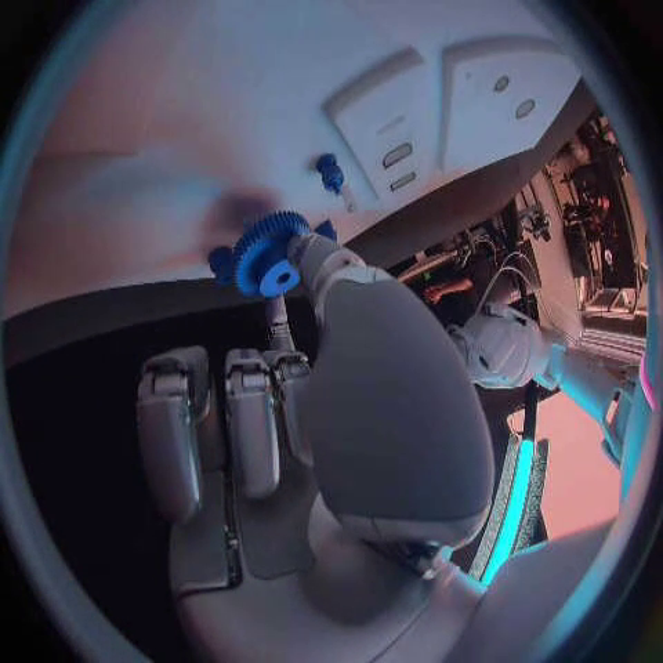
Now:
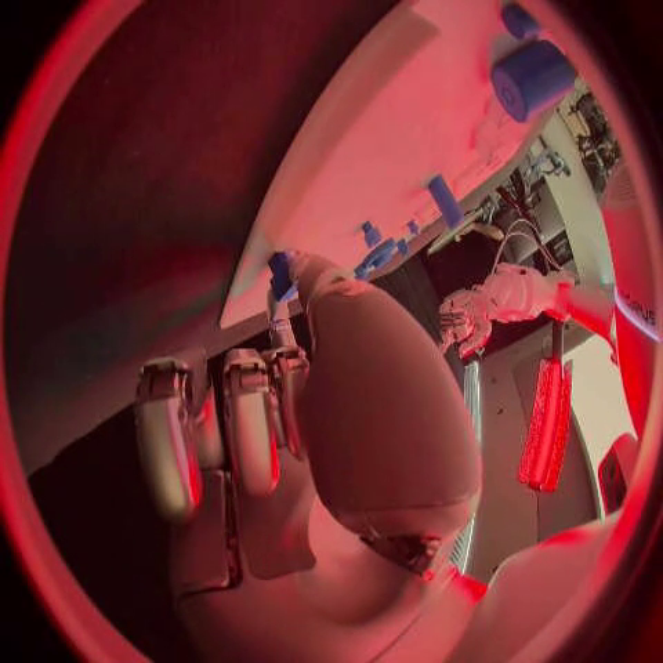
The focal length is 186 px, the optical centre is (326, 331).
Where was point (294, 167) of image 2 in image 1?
out of view
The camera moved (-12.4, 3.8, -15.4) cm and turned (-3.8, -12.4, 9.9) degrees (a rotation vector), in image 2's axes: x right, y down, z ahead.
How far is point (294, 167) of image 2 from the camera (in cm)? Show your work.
Same point in image 1: out of view, so can't triangulate
Estimated depth ≈ 6.8 cm
